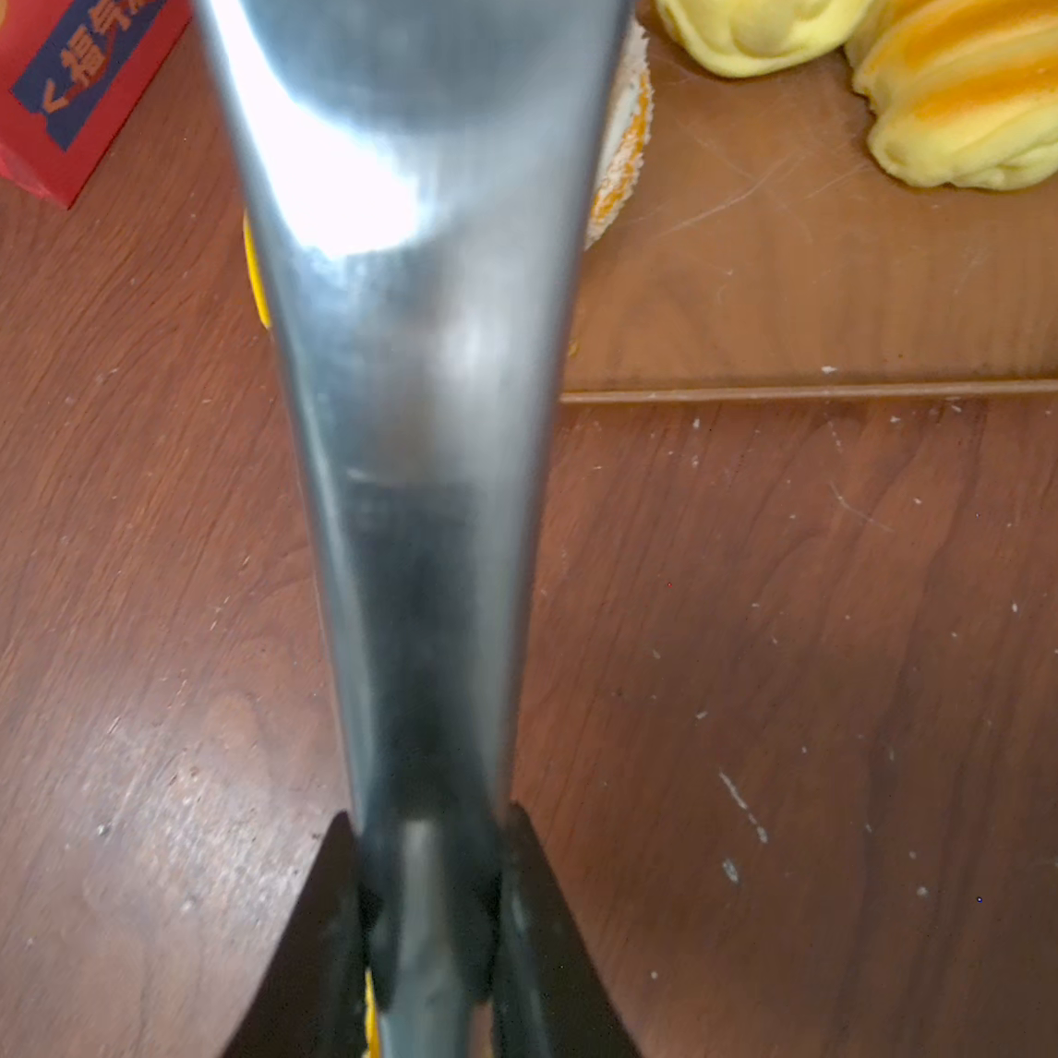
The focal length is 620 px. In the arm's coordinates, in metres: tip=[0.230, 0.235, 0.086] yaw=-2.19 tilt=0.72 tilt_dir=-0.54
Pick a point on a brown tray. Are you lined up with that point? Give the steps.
Brown tray: at (775, 275)
Spot straight below the gripper: (460, 767)
Gap right in the picture ~ 0.099 m
Gap up in the picture ~ 0.137 m
Picture right, in the arm's axes = (cos(yaw), sin(yaw)) = (cos(-2.19), sin(-2.19)) = (-0.580, -0.814)
Picture up, in the arm's axes = (-sin(yaw), cos(yaw)) = (0.814, -0.580)
Move = gap right * picture right + gap up * picture up = 0.099 * (-0.580, -0.814) + 0.137 * (0.814, -0.580) = (0.054, -0.160) m
Goal = tip + move = (0.230, 0.235) + (0.054, -0.160) = (0.284, 0.075) m
Length of the move = sqrt(0.054**2 + (-0.160)**2) = 0.169 m
Lined up (within 0.02 m)? 0.169 >= 0.02, so no
